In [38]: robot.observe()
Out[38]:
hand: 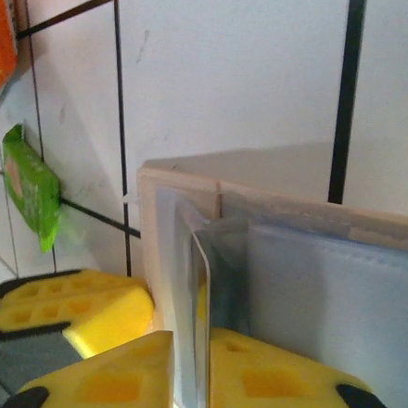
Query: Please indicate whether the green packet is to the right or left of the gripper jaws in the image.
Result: Left.
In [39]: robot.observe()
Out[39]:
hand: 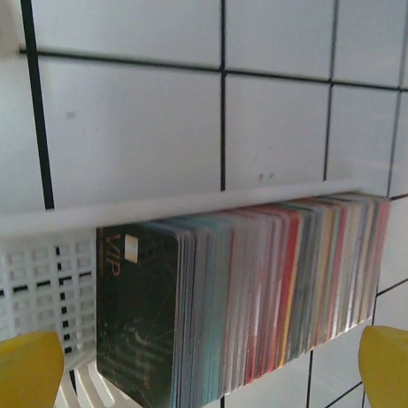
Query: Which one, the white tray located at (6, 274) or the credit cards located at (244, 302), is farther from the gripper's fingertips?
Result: The white tray.
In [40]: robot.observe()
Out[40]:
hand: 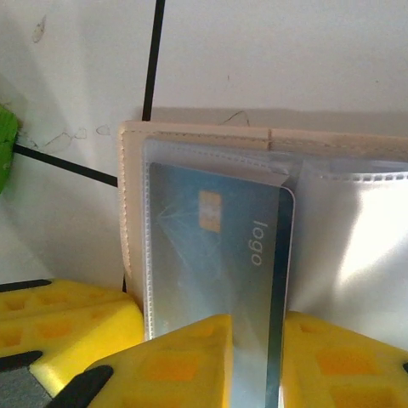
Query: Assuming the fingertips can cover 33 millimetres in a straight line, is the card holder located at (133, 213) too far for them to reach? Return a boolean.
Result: True
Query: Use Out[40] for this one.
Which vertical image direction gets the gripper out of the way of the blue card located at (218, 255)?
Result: Down.
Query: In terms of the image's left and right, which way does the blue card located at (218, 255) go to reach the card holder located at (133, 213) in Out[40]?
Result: Left.
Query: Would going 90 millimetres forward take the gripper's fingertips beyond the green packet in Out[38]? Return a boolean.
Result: False
